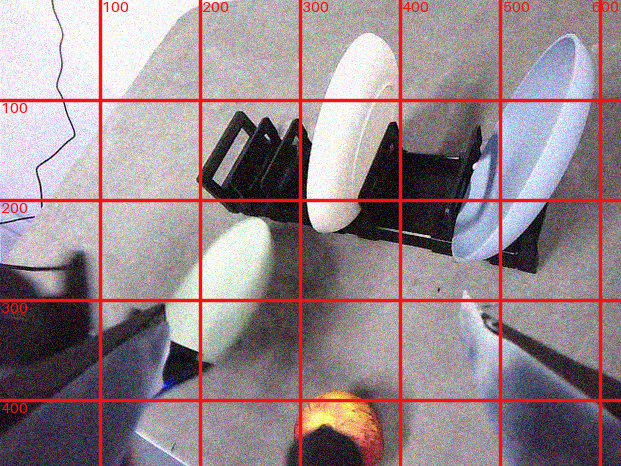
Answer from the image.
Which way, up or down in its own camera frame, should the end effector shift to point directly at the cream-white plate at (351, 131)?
up
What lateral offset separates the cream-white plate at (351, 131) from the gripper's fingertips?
2.9 centimetres right
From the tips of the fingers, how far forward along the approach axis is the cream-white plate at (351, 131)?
about 25.7 centimetres
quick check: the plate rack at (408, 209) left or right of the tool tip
right
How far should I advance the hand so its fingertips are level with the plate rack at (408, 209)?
about 36.0 centimetres
